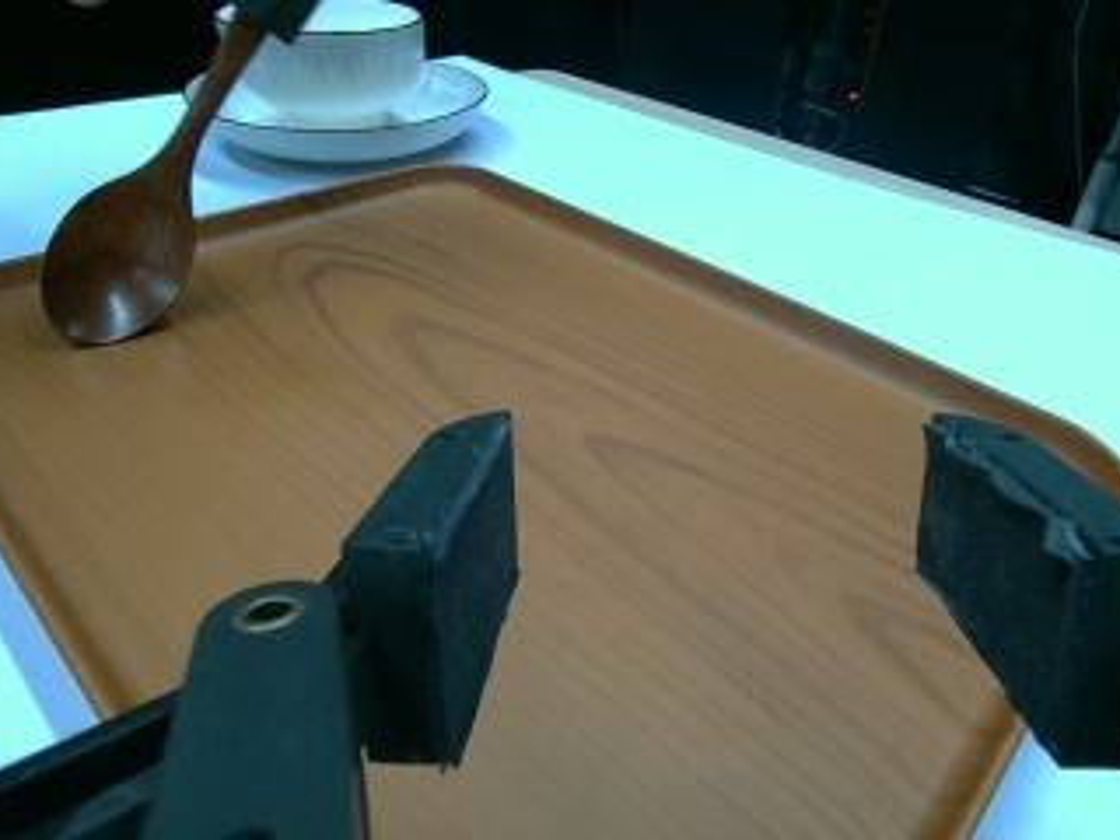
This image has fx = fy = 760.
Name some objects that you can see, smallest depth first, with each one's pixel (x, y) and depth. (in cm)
- white cup: [351, 61]; 42.3 cm
- white saucer: [446, 99]; 49.4 cm

